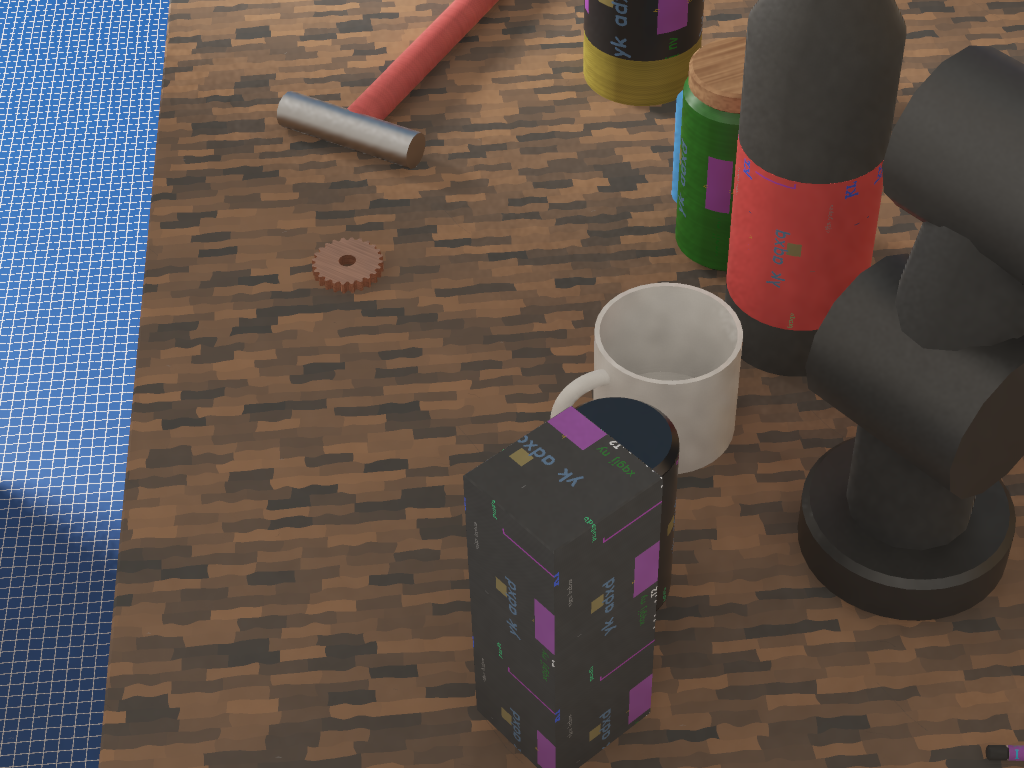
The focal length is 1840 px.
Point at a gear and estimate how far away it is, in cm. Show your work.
Position in the image: (347, 275)
Edges: (312, 265), (383, 265)
Span in pixels = 383 - 312 = 71 px
Real span: about 4.8 cm
Distance from the camera = focal length * real span / span in pixels = 1840 * 4.8 / 71 = 124.4 cm
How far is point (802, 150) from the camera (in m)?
1.036
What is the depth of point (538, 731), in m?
0.934
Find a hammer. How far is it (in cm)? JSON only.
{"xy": [384, 95], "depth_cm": 134.2}
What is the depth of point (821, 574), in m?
1.033
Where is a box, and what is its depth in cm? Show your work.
Position in the image: (563, 589)
Edges: (470, 593), (656, 582)
Span in pixels = sqrt((656 - 470)^2 + (593 - 582)^2) = 186 px
Real span: about 9.2 cm
Distance from the camera = focal length * real span / span in pixels = 1840 * 9.2 / 186 = 91.0 cm
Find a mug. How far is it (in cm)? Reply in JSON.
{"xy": [669, 351], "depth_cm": 114.7}
